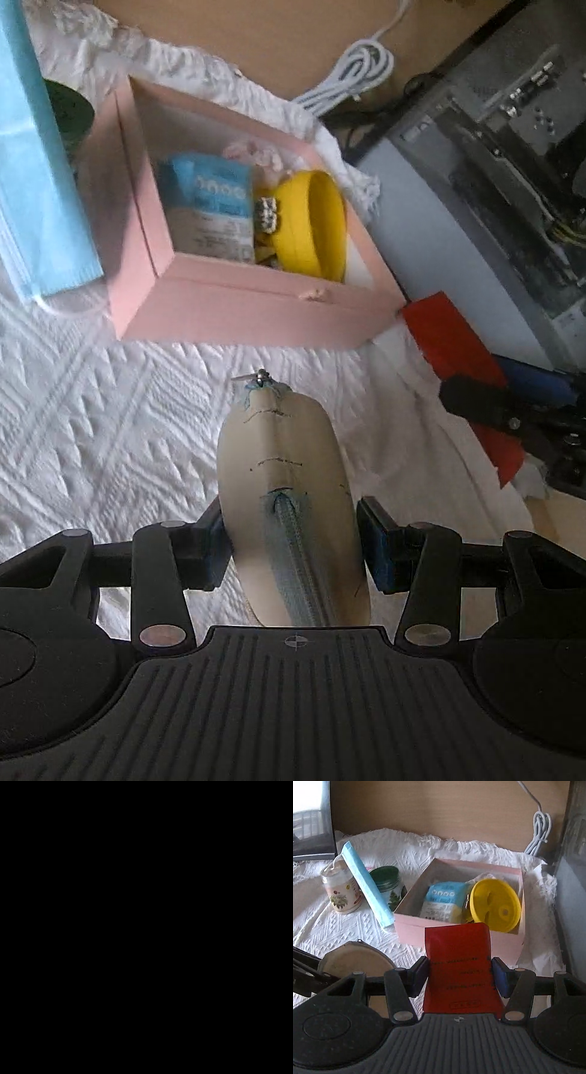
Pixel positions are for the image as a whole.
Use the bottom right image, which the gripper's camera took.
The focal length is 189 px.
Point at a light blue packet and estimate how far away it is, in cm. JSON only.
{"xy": [440, 899], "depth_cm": 30.2}
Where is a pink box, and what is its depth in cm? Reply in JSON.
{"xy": [411, 925], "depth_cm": 26.3}
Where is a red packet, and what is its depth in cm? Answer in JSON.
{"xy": [458, 955], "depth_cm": 11.6}
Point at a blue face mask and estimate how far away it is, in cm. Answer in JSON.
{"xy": [368, 887], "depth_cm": 28.6}
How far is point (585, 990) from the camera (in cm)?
6.4
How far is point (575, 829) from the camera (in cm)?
29.0
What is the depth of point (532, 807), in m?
0.36
